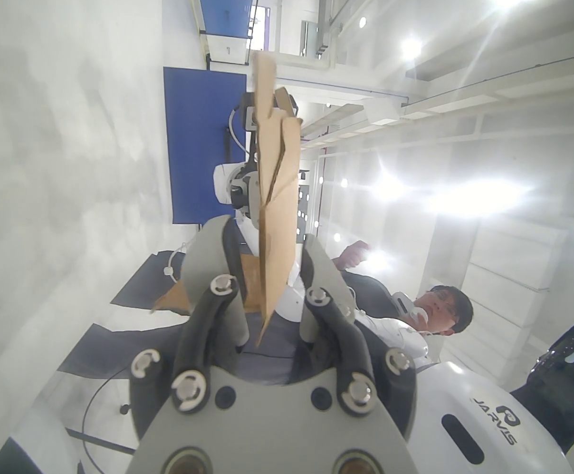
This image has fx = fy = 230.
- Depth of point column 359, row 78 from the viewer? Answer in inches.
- The camera is 188.6 inches from point column 359, row 78.
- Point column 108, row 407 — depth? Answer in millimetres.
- Depth: 1190 millimetres.
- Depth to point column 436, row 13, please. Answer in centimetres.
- The camera is 352.0 centimetres from point column 436, row 13.
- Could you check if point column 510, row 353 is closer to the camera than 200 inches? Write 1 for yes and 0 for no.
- 1
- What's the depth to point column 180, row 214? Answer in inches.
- Close to 22.9 inches.
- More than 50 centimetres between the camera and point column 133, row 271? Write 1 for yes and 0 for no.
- 0
